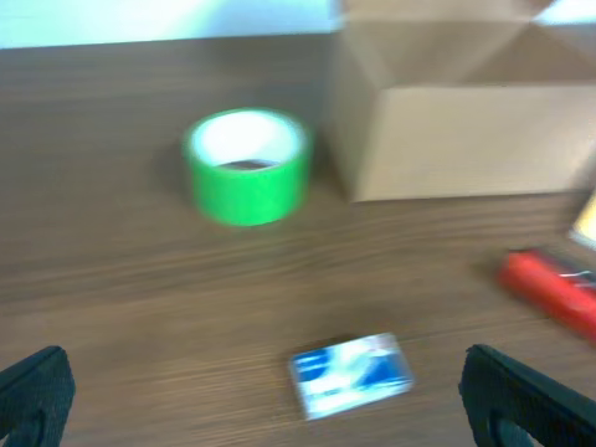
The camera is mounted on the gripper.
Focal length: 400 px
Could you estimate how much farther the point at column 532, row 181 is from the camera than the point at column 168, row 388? Around 13.0 cm, I think.
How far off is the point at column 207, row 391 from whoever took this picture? Its depth is about 22.0 cm.
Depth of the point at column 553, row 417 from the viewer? Around 6.9 cm.
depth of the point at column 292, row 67 Somewhere near 50.7 cm.
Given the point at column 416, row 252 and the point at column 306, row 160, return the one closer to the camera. It's the point at column 416, row 252.
